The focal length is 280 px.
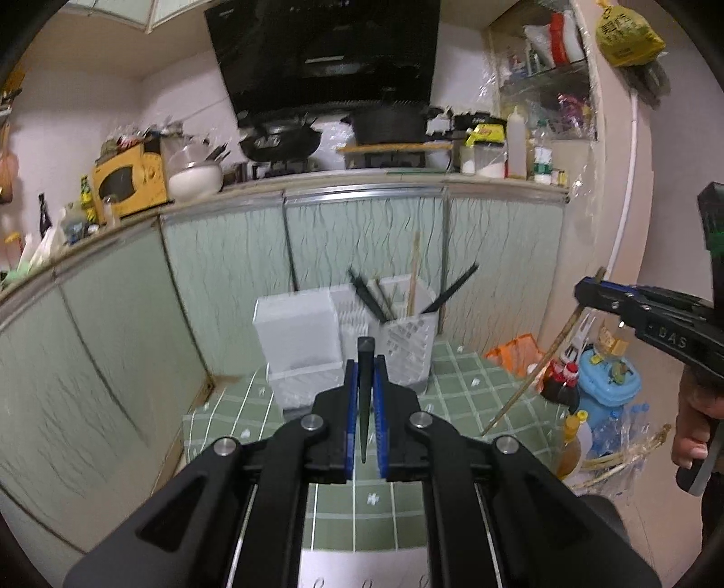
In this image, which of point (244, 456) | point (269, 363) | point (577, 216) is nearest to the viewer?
point (244, 456)

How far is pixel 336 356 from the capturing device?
1.199 ft

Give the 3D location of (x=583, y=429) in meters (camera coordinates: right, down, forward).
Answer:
(0.614, 0.357, 0.527)

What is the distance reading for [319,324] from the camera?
1.147ft

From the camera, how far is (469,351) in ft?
1.76

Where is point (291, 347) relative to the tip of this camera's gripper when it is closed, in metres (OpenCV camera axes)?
(-0.094, 0.027, 0.227)

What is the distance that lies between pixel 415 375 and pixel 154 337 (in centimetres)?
79.3

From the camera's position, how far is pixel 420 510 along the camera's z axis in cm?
26.4

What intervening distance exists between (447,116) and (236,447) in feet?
4.65

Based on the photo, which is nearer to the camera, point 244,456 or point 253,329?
point 244,456

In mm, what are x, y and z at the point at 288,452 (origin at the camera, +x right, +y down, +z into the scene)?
(-19, 40, 63)

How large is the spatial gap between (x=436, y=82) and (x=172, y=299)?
145.3 cm

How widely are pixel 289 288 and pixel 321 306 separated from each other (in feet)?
1.68

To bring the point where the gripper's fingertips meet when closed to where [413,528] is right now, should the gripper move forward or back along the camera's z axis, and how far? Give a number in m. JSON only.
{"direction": "forward", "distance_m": 0.112}

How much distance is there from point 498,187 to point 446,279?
324 millimetres

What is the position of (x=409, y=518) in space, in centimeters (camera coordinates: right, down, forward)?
(5.6, 26.1, 25.6)

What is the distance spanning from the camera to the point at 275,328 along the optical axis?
0.34 m

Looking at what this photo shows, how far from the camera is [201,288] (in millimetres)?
826

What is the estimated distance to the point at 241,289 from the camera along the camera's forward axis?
2.730ft

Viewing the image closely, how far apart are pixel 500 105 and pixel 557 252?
2.672 ft

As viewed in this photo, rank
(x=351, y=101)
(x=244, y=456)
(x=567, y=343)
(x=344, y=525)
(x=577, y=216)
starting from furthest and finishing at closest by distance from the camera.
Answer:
1. (x=351, y=101)
2. (x=567, y=343)
3. (x=577, y=216)
4. (x=344, y=525)
5. (x=244, y=456)

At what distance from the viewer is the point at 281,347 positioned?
1.165 feet

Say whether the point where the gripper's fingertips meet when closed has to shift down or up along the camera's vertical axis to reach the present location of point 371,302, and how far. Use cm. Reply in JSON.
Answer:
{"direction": "up", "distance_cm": 3.3}

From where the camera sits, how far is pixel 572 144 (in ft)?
1.92

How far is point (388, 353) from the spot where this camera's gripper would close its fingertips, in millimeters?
250

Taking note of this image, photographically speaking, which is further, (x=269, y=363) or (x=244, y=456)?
(x=269, y=363)

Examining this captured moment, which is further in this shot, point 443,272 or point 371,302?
point 443,272
